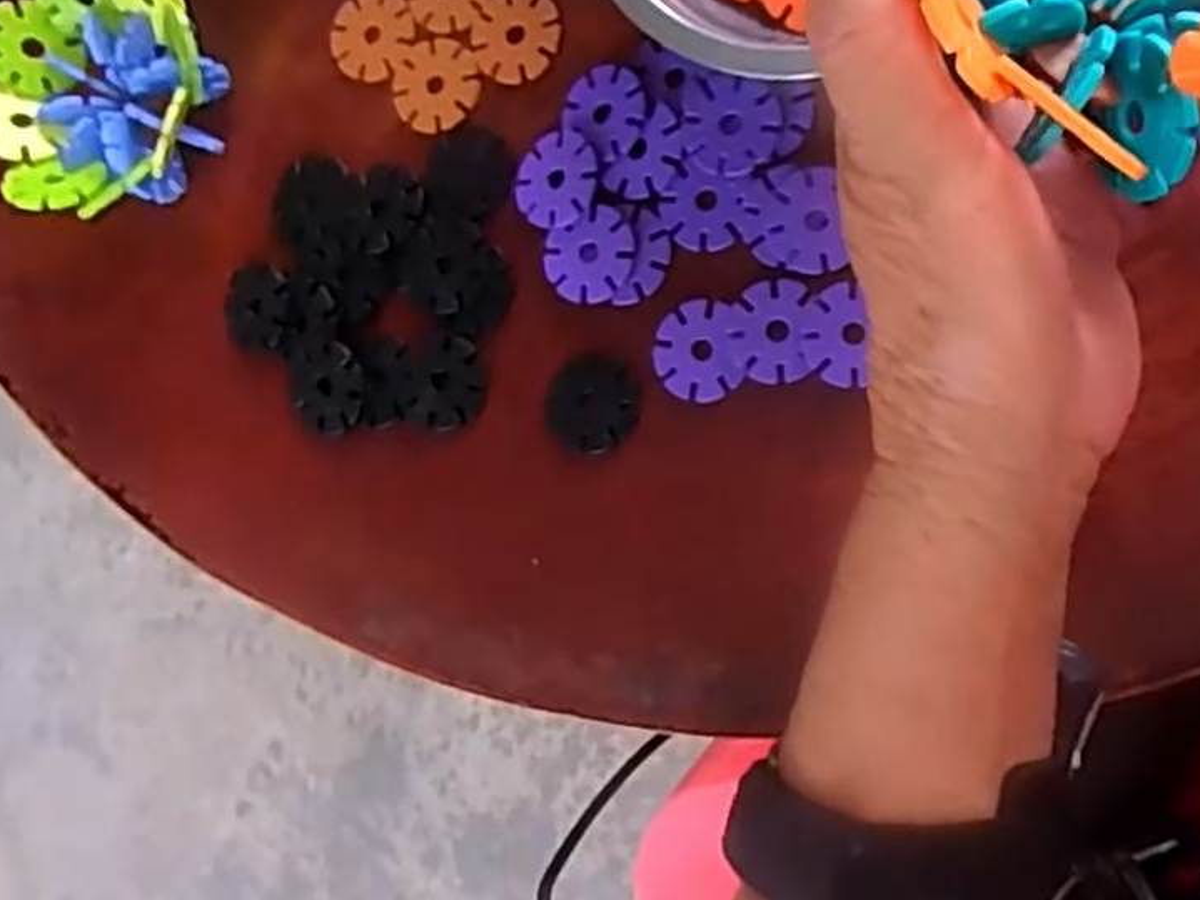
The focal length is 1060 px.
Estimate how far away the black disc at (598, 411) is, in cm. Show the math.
Edges: (593, 352), (593, 458)
Real size ≈ 3.4 cm
Apparent size = 458 − 352 = 106 px
Distance = focal length × real size / apparent size = 1060 × 3.4 / 106 = 34.0 cm
